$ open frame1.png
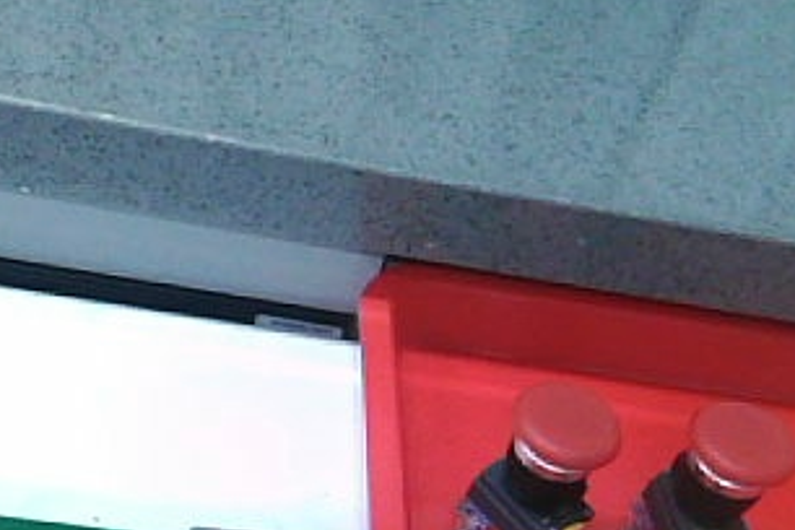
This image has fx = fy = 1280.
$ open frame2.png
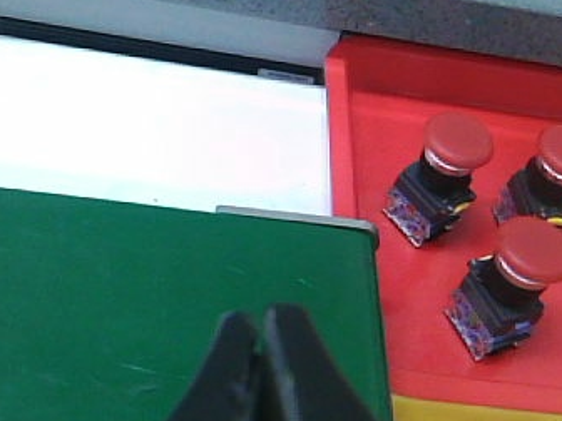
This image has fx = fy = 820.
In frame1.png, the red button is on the right.
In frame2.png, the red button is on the right.
